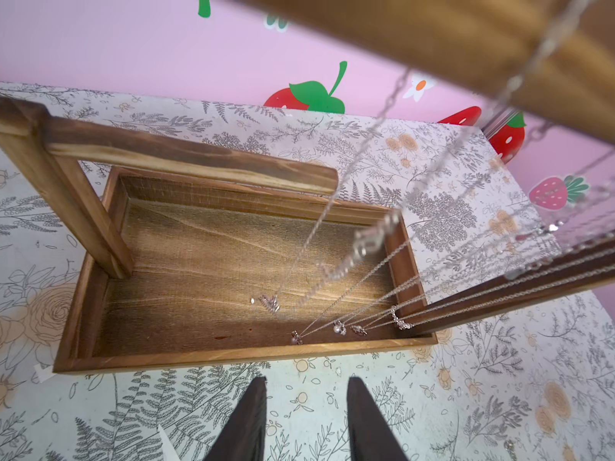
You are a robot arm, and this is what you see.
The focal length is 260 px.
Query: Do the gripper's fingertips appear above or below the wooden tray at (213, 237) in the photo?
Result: Below.
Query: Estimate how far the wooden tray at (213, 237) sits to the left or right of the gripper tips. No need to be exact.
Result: Left by 10 centimeters.
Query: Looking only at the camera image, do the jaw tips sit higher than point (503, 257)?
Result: No.
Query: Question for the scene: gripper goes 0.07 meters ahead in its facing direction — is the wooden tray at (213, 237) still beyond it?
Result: Yes.
